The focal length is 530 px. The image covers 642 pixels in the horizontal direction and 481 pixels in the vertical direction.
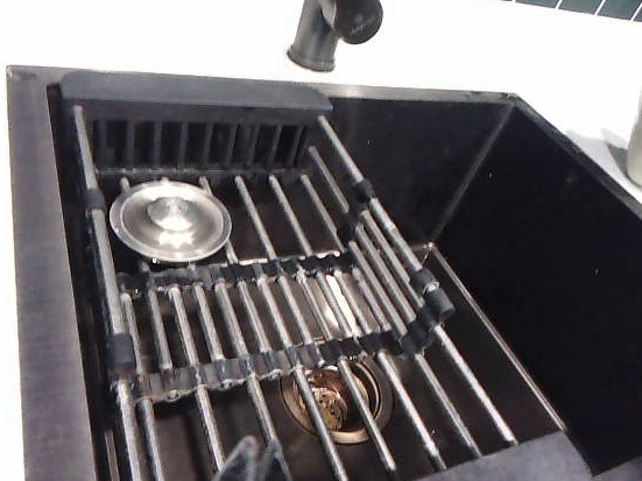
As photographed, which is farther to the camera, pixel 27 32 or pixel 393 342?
pixel 27 32

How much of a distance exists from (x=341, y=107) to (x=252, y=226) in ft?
0.466

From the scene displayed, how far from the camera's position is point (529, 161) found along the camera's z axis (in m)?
0.559

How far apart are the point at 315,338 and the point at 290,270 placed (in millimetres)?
56

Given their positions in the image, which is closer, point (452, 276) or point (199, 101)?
point (199, 101)

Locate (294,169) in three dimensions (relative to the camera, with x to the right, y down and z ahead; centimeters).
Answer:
(-2.5, -6.6, 49.1)

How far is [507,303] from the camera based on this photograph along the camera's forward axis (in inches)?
23.53

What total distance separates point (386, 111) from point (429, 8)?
186 mm

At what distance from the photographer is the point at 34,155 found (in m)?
0.315

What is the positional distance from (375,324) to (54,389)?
233 mm

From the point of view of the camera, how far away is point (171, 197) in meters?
0.399

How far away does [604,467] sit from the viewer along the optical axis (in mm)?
509

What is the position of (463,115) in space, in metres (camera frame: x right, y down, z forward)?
(0.148, -0.130, 0.557)

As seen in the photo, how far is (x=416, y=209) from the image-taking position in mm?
637

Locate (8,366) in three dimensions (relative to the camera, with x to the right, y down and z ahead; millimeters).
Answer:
(-132, 53, 222)

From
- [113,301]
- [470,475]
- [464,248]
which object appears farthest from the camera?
[464,248]

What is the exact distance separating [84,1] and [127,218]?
24.3cm

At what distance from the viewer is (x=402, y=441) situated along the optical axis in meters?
0.493

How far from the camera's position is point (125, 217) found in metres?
0.379

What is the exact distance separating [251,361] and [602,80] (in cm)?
64.0

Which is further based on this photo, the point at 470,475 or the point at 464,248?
the point at 464,248

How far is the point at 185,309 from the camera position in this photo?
0.364 m

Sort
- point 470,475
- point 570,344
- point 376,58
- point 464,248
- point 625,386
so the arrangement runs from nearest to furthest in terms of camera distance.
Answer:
1. point 470,475
2. point 625,386
3. point 570,344
4. point 376,58
5. point 464,248
